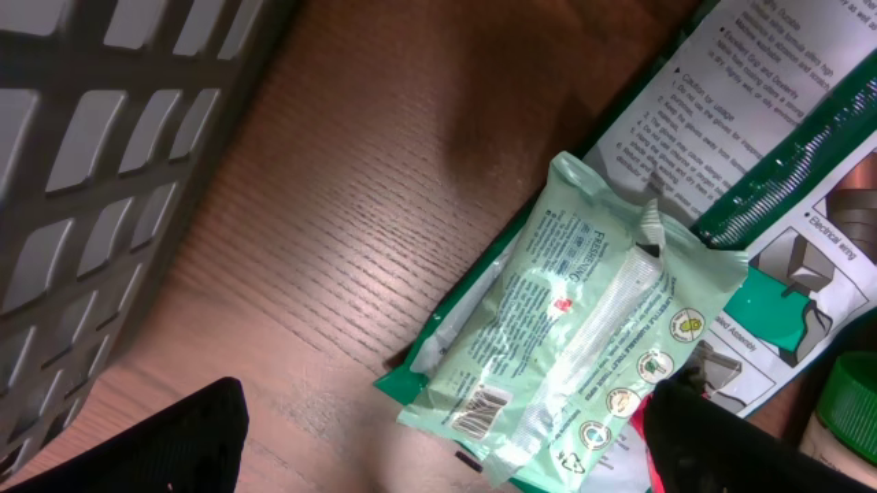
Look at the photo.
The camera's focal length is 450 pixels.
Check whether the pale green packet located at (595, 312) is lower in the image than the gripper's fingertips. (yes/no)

No

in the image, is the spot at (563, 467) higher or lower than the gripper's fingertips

Lower

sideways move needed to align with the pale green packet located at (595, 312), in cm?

Right: 5.7 centimetres

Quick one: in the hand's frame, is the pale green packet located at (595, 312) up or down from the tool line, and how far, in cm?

Down: 2.1 centimetres

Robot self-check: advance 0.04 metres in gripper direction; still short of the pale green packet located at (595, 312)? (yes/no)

Yes

